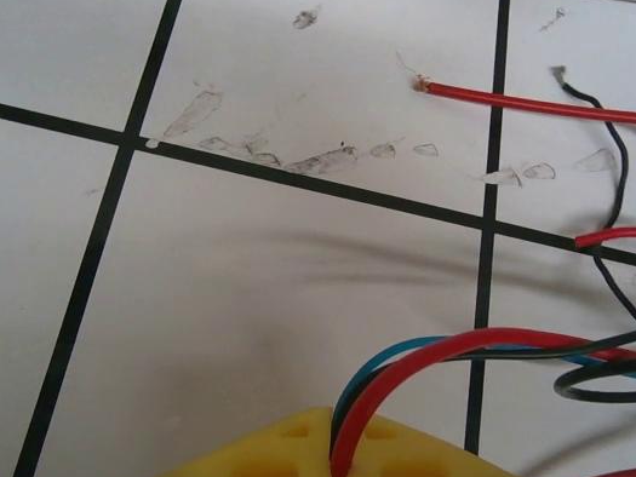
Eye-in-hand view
the spot at <55, 407> depth (from camera) ... 4in
the spot at <609, 326> z distance from camera ... 5in
the spot at <120, 150> observed depth ... 5in
